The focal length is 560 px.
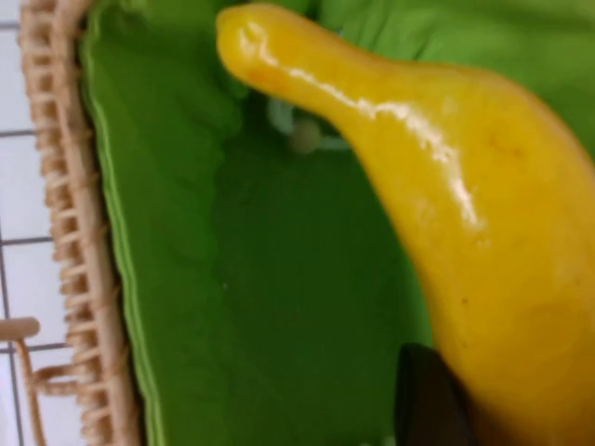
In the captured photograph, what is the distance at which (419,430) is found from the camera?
0.277ft

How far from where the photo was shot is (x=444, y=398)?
3.64 inches

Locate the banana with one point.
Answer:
(465, 203)

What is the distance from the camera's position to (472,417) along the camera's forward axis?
0.110m

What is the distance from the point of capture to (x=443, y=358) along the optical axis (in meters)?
0.107

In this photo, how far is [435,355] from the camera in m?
0.108

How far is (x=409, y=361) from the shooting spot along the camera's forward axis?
4.20 inches

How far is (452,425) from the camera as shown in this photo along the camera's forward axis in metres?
0.085

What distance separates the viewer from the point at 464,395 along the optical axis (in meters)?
0.109
